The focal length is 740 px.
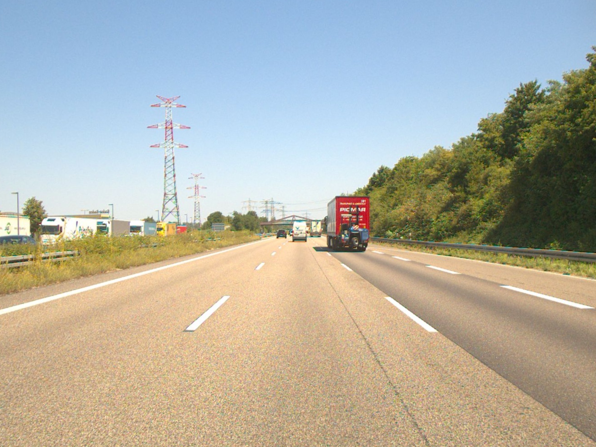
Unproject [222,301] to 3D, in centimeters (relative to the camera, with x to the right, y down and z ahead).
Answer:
(-164, 161, 1597)

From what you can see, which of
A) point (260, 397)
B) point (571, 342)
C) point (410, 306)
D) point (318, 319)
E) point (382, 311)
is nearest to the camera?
point (260, 397)

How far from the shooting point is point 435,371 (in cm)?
800

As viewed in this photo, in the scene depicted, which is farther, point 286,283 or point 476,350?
point 286,283

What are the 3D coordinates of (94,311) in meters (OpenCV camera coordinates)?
(-3.84, 1.58, 13.98)

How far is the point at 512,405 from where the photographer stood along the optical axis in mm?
6406

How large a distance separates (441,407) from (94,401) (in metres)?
3.10

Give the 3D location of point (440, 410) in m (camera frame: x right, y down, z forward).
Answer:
(1.23, 1.54, 6.31)

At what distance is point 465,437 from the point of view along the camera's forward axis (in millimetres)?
5504

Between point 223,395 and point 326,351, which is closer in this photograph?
point 223,395

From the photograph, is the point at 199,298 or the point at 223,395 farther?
the point at 199,298

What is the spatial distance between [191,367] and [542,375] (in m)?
3.81

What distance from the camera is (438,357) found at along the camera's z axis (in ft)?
29.4

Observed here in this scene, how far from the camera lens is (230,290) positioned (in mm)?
18861

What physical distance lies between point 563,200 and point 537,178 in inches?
167

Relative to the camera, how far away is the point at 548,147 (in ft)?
138

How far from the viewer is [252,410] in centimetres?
627

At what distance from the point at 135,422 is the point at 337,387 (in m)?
2.17

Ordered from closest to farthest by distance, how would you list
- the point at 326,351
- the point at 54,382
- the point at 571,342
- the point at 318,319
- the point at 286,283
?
the point at 54,382 → the point at 326,351 → the point at 571,342 → the point at 318,319 → the point at 286,283

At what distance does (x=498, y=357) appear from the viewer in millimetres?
8891

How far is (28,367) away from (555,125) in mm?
35717

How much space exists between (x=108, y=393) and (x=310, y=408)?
6.29ft

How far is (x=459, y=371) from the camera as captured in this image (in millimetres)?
7985
